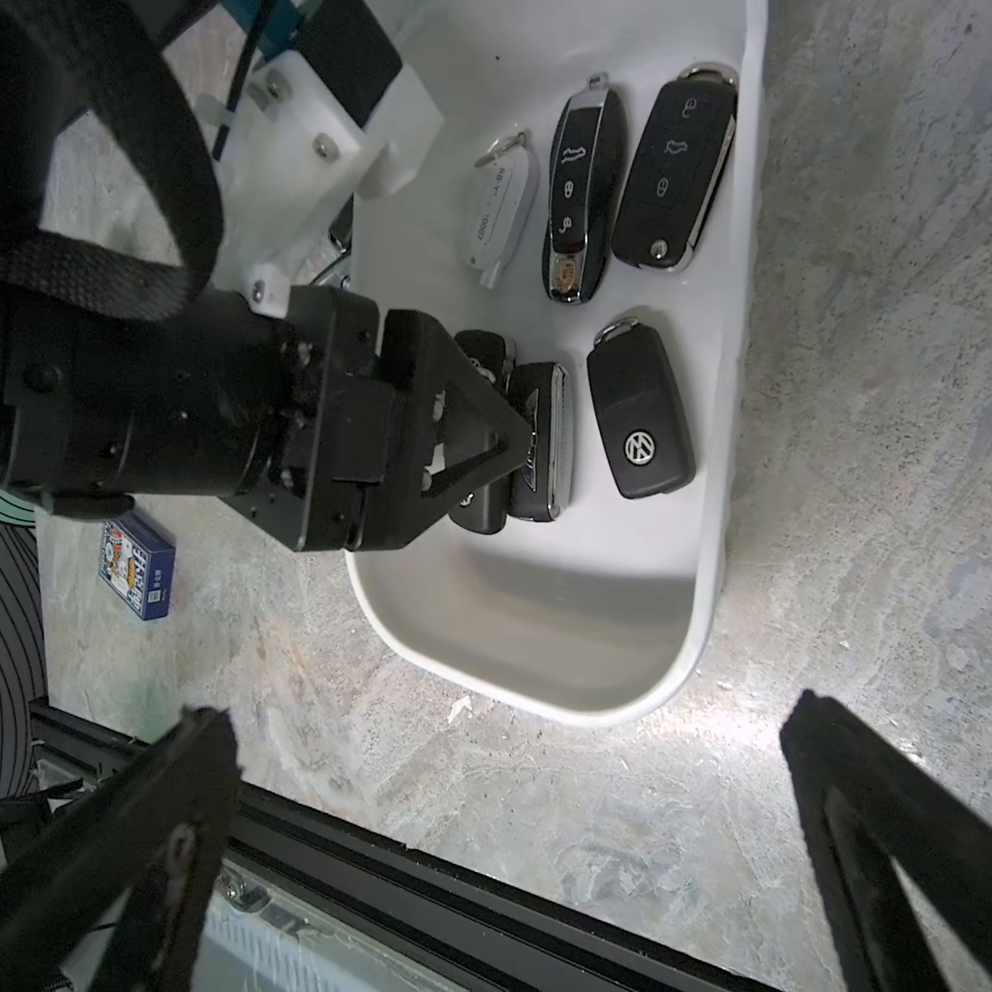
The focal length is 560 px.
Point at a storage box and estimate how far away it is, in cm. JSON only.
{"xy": [135, 552], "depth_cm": 46.1}
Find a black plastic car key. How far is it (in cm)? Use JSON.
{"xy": [593, 126], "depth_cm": 23.8}
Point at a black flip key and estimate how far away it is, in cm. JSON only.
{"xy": [636, 401], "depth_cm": 23.5}
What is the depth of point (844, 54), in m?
0.207
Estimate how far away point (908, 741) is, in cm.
19.3
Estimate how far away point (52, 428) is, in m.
0.122
